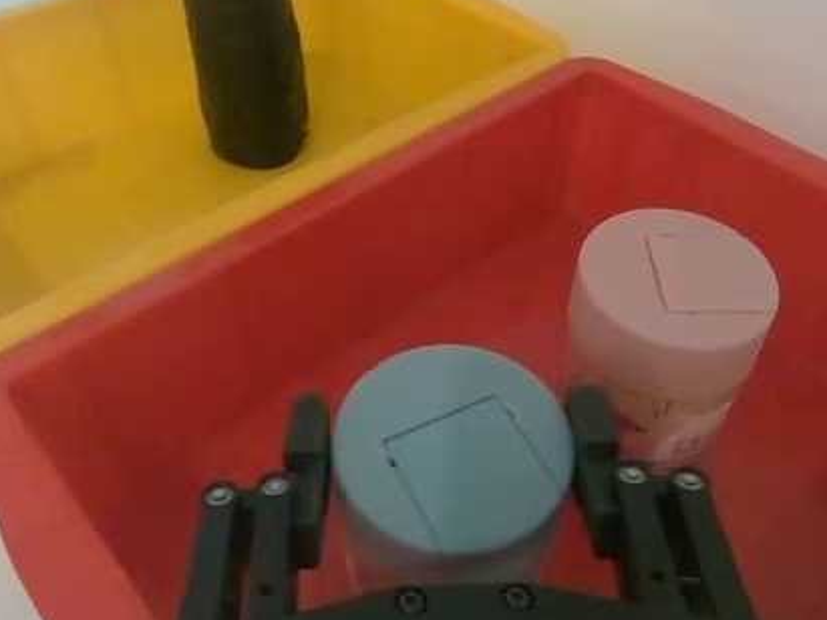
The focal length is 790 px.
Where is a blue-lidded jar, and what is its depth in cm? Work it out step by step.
Pixel: (451, 453)
Edges: (333, 454), (572, 454)
Span in pixels = 572 - 333 = 239 px
Actual span ≈ 4.9 cm
Depth = focal length * actual span / span in pixels = 790 * 4.9 / 239 = 16.2 cm
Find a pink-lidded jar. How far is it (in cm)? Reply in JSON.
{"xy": [671, 292], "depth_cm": 19.2}
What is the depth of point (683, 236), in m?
0.205
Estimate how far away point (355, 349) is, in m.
0.279
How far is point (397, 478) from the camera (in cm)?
15.8
